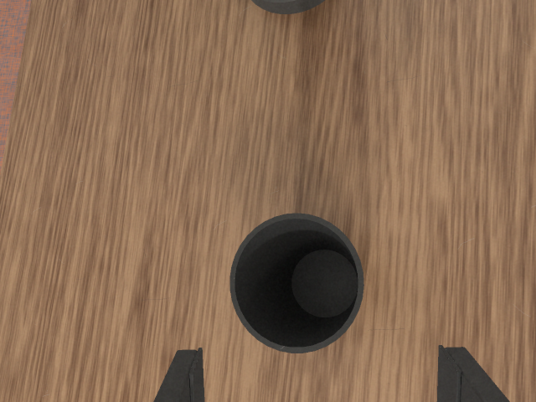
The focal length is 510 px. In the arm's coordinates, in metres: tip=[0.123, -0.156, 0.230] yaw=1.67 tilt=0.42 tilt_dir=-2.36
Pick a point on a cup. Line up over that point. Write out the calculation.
Cup: at (296, 283)
Where the gripper would land: (381, 331)
Gap right in the picture ≈ -0.055 m
Gap up in the picture ≈ 0.033 m
Picture right, in the arm's axes = (cos(yaw), sin(yaw)) = (cos(1.67), sin(1.67)) = (-0.099, 0.995)
Picture up, in the arm's axes = (-sin(yaw), cos(yaw)) = (-0.995, -0.099)
Move = gap right · picture right + gap up · picture up = -0.055 · (-0.099, 0.995) + 0.033 · (-0.995, -0.099) = (-0.027, -0.058) m
Goal = tip + move = (0.123, -0.156) + (-0.027, -0.058) = (0.096, -0.214) m
Distance to move = √((-0.027)² + (-0.058)²) = 0.064 m
Lined up already (within 0.02 m)? 0.064 ≥ 0.02, so no
